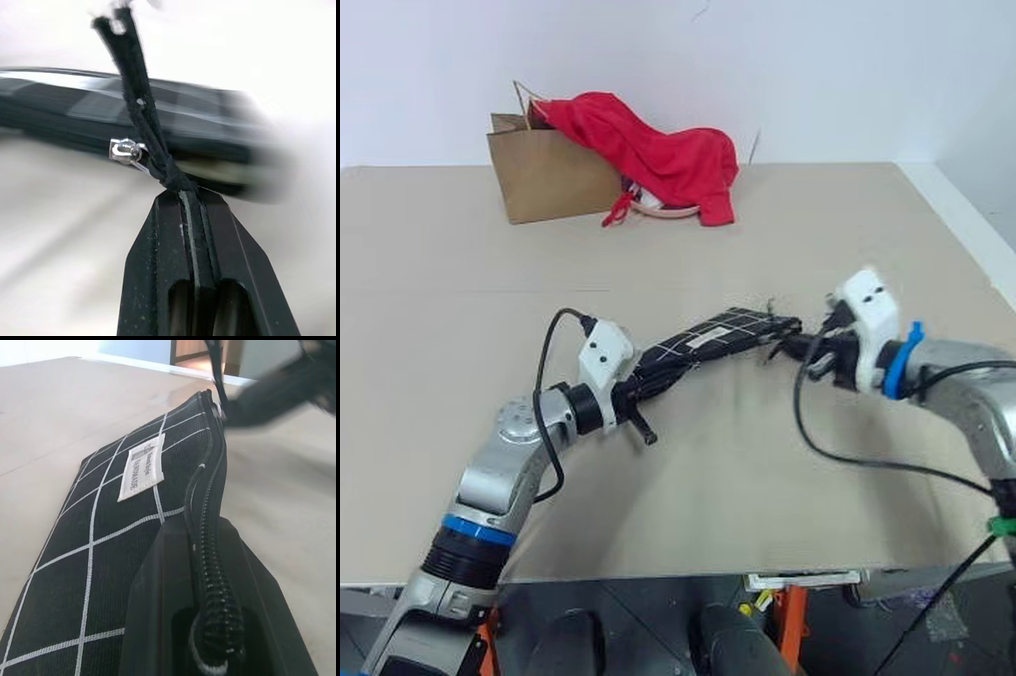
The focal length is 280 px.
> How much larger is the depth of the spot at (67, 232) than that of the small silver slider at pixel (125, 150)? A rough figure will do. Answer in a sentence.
Measured from the camera, the spot at (67, 232) sits behind the small silver slider at pixel (125, 150) by 60 millimetres.
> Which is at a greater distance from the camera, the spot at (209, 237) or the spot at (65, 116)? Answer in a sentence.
Of the two, the spot at (209, 237) and the spot at (65, 116), the farther is the spot at (65, 116).
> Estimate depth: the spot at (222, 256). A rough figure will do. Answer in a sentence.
From the viewpoint of this photo, the spot at (222, 256) is 61 millimetres away.
